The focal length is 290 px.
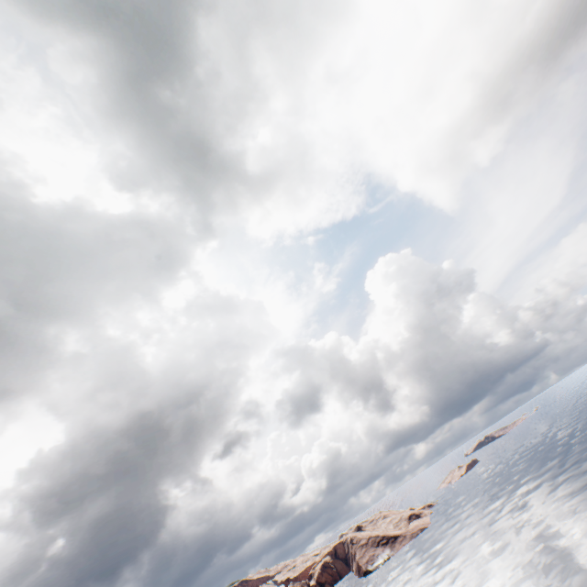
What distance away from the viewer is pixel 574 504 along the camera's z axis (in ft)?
171

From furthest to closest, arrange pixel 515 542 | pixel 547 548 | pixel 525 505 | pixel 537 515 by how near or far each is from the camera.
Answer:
1. pixel 525 505
2. pixel 537 515
3. pixel 515 542
4. pixel 547 548

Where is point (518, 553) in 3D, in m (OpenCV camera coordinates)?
(37.66, 43.49, 49.09)

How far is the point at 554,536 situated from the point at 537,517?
464 inches

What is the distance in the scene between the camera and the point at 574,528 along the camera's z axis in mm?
45406

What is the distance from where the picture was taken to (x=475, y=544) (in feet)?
209

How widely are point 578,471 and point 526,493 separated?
44.6 feet

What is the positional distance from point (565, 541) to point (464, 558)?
25.2 metres

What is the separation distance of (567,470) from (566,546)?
37.9 metres

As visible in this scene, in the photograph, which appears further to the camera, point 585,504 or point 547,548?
point 585,504

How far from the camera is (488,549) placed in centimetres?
5747

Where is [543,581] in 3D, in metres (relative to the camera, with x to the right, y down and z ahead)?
(33.05, 38.02, 38.81)

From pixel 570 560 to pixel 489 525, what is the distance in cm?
3659

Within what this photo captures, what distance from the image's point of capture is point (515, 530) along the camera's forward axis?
57781 mm

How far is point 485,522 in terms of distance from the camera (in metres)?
72.2

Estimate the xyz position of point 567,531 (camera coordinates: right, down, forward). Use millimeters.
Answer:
(42909, 37303, 46000)

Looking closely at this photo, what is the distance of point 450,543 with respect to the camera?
2913 inches

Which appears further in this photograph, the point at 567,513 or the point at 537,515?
the point at 537,515

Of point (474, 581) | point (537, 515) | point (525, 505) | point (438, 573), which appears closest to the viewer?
point (474, 581)

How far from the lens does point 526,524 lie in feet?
188

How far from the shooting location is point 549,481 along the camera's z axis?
69938mm

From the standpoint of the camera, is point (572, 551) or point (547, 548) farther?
point (547, 548)

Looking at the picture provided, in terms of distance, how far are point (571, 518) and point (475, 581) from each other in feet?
62.6
